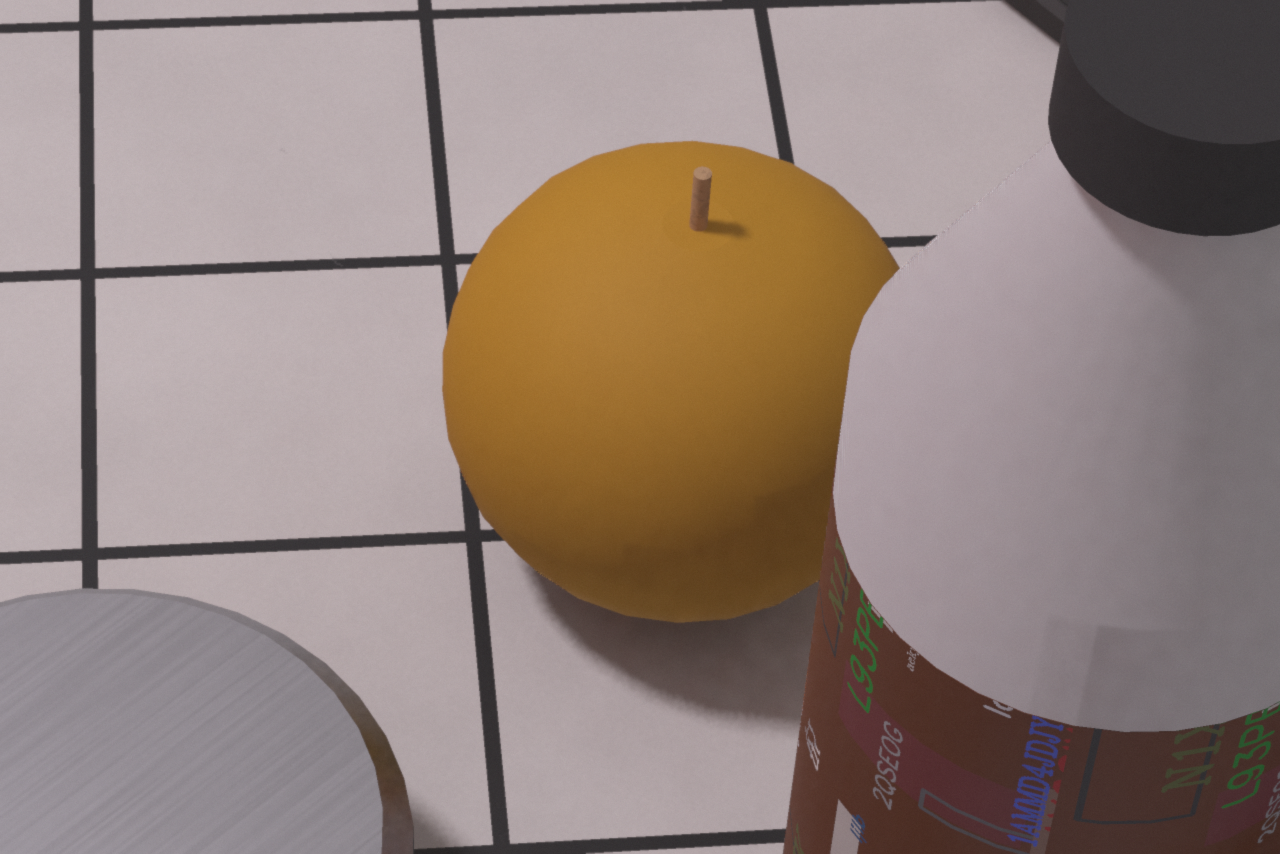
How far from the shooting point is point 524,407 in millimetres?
522

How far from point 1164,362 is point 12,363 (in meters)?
0.248

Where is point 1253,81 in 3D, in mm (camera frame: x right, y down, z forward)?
(61, -34, 376)

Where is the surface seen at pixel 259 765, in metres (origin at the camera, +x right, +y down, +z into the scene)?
(-0.050, 0.044, 0.497)

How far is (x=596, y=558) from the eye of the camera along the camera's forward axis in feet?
1.732

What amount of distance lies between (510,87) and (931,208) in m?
0.073

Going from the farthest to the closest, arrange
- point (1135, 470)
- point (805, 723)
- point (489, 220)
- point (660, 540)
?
point (489, 220) > point (660, 540) > point (805, 723) > point (1135, 470)

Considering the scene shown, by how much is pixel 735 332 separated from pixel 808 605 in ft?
0.206

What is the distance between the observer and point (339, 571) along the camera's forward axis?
0.563 metres

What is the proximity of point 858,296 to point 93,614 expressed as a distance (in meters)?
0.113

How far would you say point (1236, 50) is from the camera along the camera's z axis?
1.244ft

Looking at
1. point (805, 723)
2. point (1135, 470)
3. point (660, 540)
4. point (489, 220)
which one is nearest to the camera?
point (1135, 470)

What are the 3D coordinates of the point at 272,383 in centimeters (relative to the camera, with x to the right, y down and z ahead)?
(-5.7, -0.7, 58.7)

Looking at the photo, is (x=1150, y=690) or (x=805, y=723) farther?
(x=805, y=723)

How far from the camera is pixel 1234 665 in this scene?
40.8 cm

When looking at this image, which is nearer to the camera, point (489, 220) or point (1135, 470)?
point (1135, 470)

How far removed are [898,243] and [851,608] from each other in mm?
189

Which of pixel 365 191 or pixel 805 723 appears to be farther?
pixel 365 191

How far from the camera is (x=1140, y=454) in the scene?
39.4cm

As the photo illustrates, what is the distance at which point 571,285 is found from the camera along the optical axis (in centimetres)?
52.1

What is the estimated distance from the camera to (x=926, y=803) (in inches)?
17.21

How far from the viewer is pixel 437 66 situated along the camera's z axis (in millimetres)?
635

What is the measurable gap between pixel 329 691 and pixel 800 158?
15.8cm
